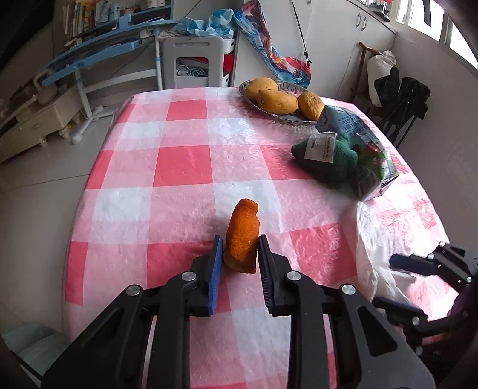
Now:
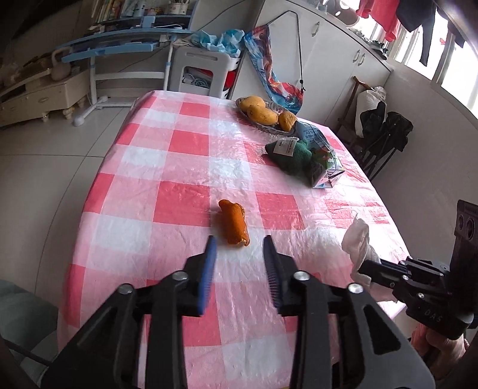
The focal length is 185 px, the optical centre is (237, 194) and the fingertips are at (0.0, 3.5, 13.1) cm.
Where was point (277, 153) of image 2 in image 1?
[311, 160]
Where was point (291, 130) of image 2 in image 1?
[321, 120]
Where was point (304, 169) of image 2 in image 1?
[348, 178]
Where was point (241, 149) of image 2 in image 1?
[259, 159]
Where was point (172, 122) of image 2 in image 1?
[157, 136]
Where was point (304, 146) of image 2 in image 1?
[345, 144]
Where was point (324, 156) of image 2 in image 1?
[375, 158]
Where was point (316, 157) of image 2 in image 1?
[363, 160]
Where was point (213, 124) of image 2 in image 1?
[213, 127]
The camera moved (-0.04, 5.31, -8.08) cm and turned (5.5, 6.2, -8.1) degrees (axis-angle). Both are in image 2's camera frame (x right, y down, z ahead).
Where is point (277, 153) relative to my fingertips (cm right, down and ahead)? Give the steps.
In image 1: (311, 160)
Lens distortion: small
Corrected for the turn = (311, 160) rotated by (-5.5, -6.2, 8.1) degrees = (291, 188)
Disparity in y = 188 − 153 = 35 px
Pixels from centre = 188 − 194 = -6 px
Depth = (focal length × move down − pixels from centre × move ahead) ÷ disparity = (185 × 5.31 − (-6) × (-8.08)) ÷ 35 = (982.35 − 48.48) ÷ 35 = 933.87 ÷ 35 = 26.7 cm
Right of the camera ≈ 6.0 cm
Down from the camera ≈ -6.1 cm
From the fingertips = (right, down, depth) − fingertips = (6.0, -6.1, 26.7) − (0.0, 3.5, 13.1) = (6.0, -9.6, 13.6) cm
Between the fingers? no
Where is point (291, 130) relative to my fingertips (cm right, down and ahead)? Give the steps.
In image 1: (321, 120)
Lens distortion: too large to triangulate
Depth ≈ 30.8 cm
Right of the camera ≈ 9.7 cm
Down from the camera ≈ -11.4 cm
From the fingertips = (right, down, depth) − fingertips = (9.7, -11.4, 30.8) − (0.0, 3.5, 13.1) = (9.7, -14.9, 17.7) cm
Between the fingers? no
